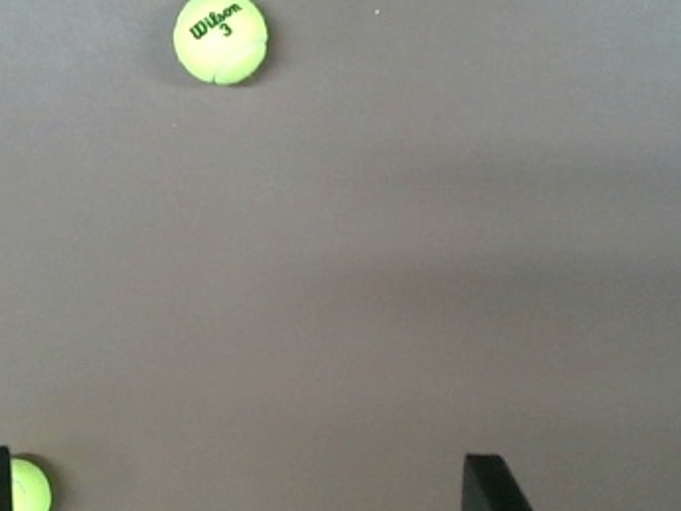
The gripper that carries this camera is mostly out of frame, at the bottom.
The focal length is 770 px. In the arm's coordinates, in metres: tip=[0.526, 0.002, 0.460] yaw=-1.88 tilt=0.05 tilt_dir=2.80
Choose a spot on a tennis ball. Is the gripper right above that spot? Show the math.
Tennis ball: pixel (222, 30)
Spot straight below the gripper: (275, 205)
Error right in the picture ≈ -0.034 m
Error up in the picture ≈ 0.135 m
Picture right, in the arm's axes = (cos(yaw), sin(yaw)) = (cos(-1.88), sin(-1.88)) = (-0.304, -0.953)
Picture up, in the arm's axes = (-sin(yaw), cos(yaw)) = (0.953, -0.304)
Move = error right × picture right + error up × picture up = -0.034 × (-0.304, -0.953) + 0.135 × (0.953, -0.304) = (0.139, -0.009) m
New position = tip + move = (0.526, 0.002) + (0.139, -0.009) = (0.665, -0.007) m
Length of the move = √(0.139² + (-0.009)²) = 0.139 m
Lined up (within 0.02 m)? 0.139 ≥ 0.02, so no
